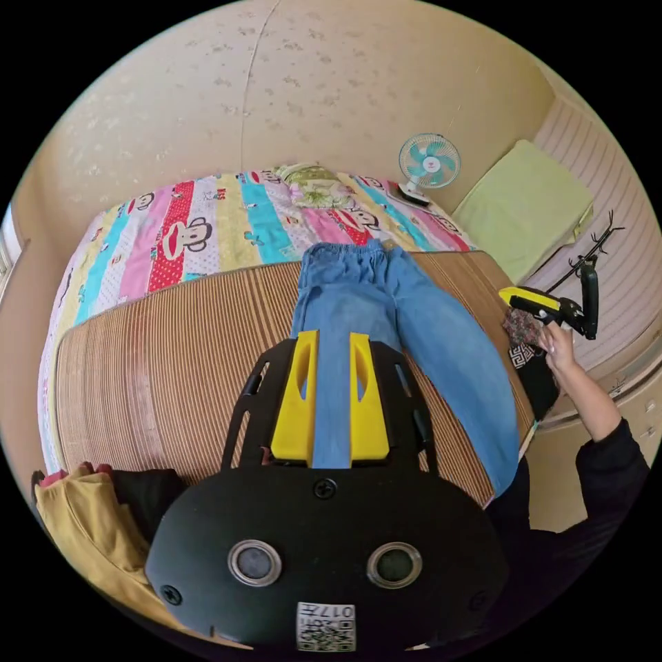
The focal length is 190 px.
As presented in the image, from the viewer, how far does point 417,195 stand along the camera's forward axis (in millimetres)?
971

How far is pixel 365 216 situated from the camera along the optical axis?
2.423 feet

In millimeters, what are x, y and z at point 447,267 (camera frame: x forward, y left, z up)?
(696, -473, 293)

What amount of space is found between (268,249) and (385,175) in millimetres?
1104

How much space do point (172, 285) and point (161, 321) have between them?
4.27 inches

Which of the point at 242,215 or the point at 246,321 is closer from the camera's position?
the point at 246,321

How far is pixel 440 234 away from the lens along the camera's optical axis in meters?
0.830

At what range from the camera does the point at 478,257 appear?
82.1 cm

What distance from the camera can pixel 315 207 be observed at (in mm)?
698

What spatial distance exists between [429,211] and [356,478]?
134.7cm

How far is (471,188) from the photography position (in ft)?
3.974

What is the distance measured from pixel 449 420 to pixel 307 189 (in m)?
0.992

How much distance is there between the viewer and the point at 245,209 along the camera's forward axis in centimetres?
58.7

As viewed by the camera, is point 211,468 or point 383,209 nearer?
point 211,468

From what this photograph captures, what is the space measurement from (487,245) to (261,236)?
1.920 meters

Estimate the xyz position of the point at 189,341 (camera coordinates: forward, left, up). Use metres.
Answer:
(0.343, 0.307, -0.007)

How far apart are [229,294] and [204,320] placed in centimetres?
8.6

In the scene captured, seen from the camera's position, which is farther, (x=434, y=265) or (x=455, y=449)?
(x=434, y=265)

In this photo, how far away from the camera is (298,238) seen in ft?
1.876

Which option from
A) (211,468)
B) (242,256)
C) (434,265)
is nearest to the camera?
(211,468)

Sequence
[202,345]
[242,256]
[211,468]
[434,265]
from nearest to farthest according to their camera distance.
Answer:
[211,468]
[202,345]
[242,256]
[434,265]

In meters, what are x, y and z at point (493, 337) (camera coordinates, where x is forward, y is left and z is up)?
(0.583, -0.597, 0.003)

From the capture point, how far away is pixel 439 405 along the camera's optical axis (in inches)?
16.44
